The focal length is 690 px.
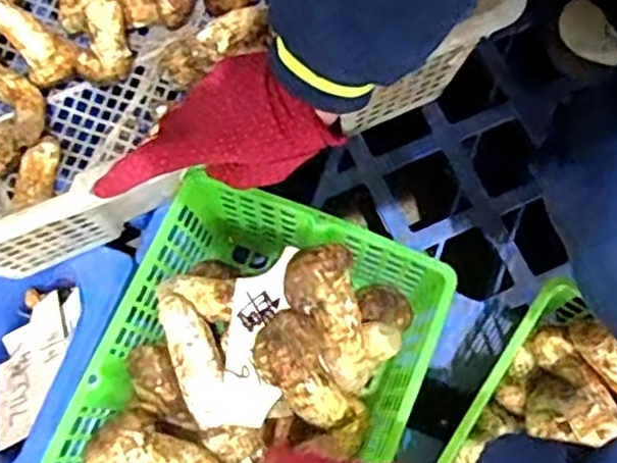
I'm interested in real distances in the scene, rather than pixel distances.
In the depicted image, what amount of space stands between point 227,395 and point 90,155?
0.269 m

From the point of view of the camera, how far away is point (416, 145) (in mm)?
629

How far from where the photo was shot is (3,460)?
56.9cm

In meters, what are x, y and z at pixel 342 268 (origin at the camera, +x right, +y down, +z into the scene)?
(0.024, 0.026, 0.489)

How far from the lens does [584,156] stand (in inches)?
13.56

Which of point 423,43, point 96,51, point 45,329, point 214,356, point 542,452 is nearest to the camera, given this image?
point 542,452

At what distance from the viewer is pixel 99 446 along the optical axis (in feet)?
1.480

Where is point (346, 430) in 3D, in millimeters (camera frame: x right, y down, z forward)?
(27, 145, 503)

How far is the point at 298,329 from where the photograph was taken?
46.9 cm

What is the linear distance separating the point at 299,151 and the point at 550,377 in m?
0.254

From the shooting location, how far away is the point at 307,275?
0.485m

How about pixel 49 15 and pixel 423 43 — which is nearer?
pixel 423 43

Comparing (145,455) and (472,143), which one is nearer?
(145,455)

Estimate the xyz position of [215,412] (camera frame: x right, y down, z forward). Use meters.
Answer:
(-0.065, 0.126, 0.481)

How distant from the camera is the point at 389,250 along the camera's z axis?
1.640 feet

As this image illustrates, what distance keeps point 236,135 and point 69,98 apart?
0.278m

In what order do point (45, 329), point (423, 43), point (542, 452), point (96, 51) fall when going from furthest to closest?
point (45, 329), point (96, 51), point (423, 43), point (542, 452)

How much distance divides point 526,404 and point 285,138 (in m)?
0.274

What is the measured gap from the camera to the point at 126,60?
606 millimetres

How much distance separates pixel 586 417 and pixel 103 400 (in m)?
0.339

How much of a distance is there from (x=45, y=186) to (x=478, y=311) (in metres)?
0.385

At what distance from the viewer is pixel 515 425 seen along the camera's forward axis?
1.704 ft

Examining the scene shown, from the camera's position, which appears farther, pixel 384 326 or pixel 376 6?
pixel 384 326
